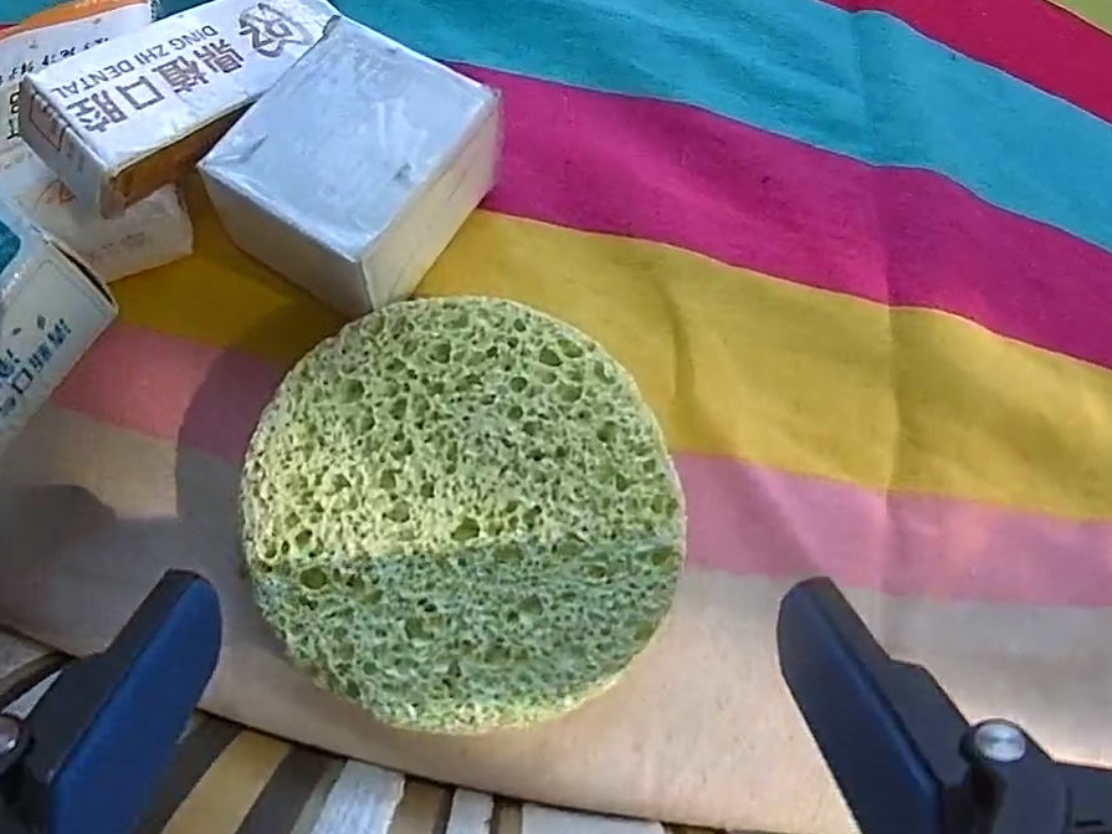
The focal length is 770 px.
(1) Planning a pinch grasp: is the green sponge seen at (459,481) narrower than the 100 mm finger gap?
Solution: yes
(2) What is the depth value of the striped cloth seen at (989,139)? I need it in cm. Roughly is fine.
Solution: 19
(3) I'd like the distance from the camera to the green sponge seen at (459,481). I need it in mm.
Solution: 130
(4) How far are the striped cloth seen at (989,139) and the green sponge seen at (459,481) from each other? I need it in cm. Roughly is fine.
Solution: 19
